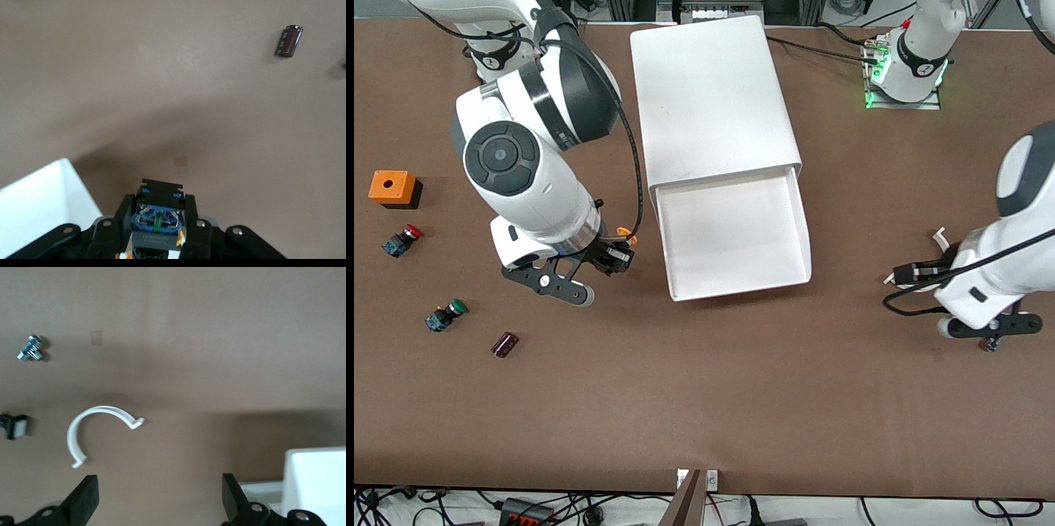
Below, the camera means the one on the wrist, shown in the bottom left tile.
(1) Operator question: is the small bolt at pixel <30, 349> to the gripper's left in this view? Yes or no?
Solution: Yes.
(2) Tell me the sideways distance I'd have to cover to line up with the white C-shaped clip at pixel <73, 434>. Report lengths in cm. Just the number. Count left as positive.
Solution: 21.6
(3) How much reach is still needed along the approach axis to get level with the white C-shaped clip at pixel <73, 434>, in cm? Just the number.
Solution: 29.9
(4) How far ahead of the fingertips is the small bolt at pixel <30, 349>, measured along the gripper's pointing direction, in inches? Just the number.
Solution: 10.2
